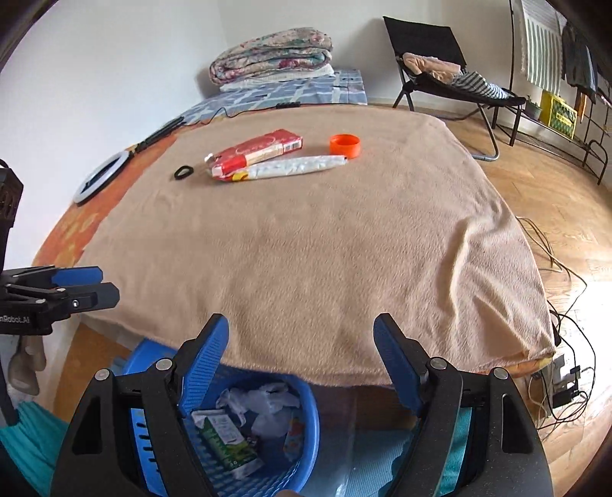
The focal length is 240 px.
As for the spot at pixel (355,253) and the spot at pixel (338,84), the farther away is the spot at pixel (338,84).
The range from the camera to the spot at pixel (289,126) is 424 millimetres.
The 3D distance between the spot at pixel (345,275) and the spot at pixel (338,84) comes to 1022 millimetres.
